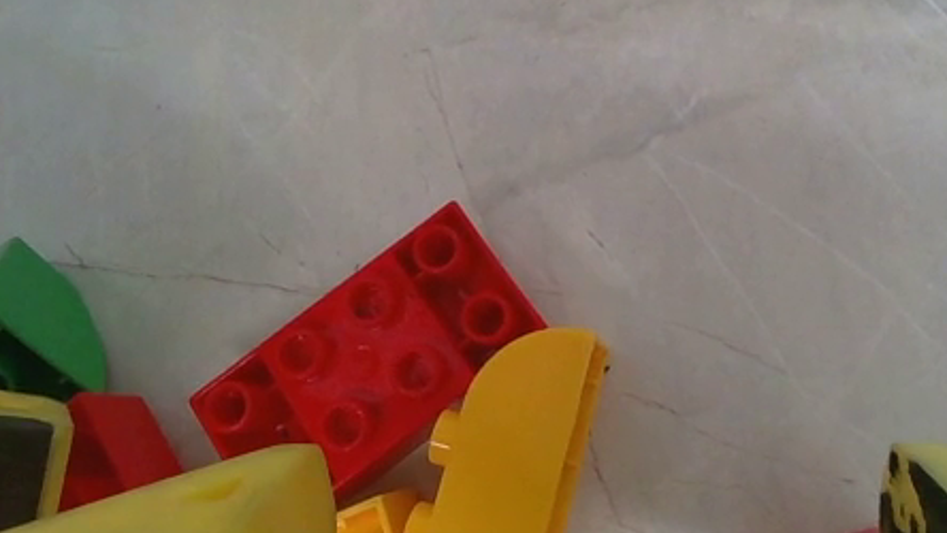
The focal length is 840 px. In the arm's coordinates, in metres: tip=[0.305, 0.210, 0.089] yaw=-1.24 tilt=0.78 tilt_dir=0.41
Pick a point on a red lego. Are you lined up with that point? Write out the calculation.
Red lego: pixel (357, 378)
Where the gripper would land if lowered straight down: (634, 472)
Gap right in the image ≈ -0.050 m
Gap up in the image ≈ 0.017 m
Image right, in the arm's axes = (cos(yaw), sin(yaw)) = (cos(-1.24), sin(-1.24)) = (0.325, -0.946)
Image up, in the arm's axes = (-sin(yaw), cos(yaw)) = (0.946, 0.325)
Move = gap right × image right + gap up × image up = -0.050 × (0.325, -0.946) + 0.017 × (0.946, 0.325) = (0.000, 0.053) m
New position = tip + move = (0.305, 0.210) + (0.000, 0.053) = (0.305, 0.263) m
Distance to move = √(0.000² + 0.053²) = 0.053 m
Lined up (within 0.02 m)? 0.053 ≥ 0.02, so no
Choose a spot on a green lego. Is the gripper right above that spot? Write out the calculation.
Green lego: pixel (7, 325)
Where the gripper would land if lowered straight down: (634, 472)
Gap right in the image ≈ -0.118 m
Gap up in the image ≈ 0.027 m
Image right, in the arm's axes = (cos(yaw), sin(yaw)) = (cos(-1.24), sin(-1.24)) = (0.325, -0.946)
Image up, in the arm's axes = (-sin(yaw), cos(yaw)) = (0.946, 0.325)
Move = gap right × image right + gap up × image up = -0.118 × (0.325, -0.946) + 0.027 × (0.946, 0.325) = (-0.013, 0.120) m
New position = tip + move = (0.305, 0.210) + (-0.013, 0.120) = (0.292, 0.330) m
Distance to move = √((-0.013)² + 0.120²) = 0.121 m
Lined up (within 0.02 m)? 0.121 ≥ 0.02, so no
